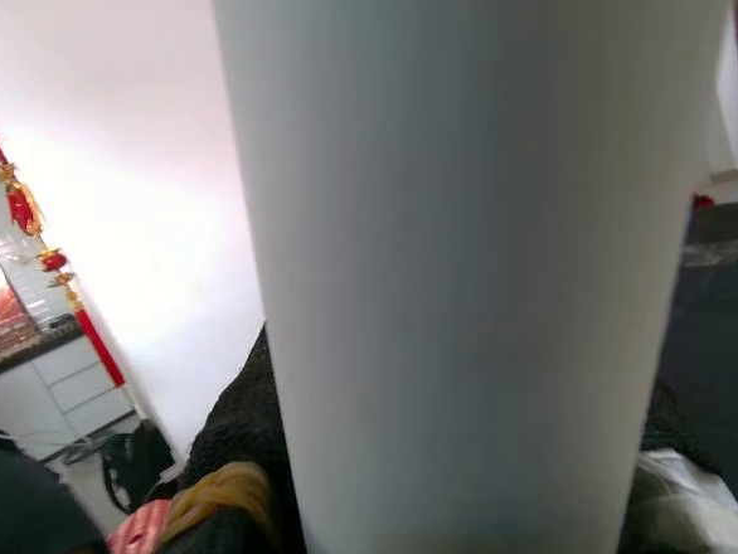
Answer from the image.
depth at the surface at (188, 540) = 6.5 cm
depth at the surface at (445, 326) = 4.9 cm
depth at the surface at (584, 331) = 4.9 cm
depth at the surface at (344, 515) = 6.2 cm
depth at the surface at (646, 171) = 4.5 cm
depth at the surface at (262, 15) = 4.5 cm
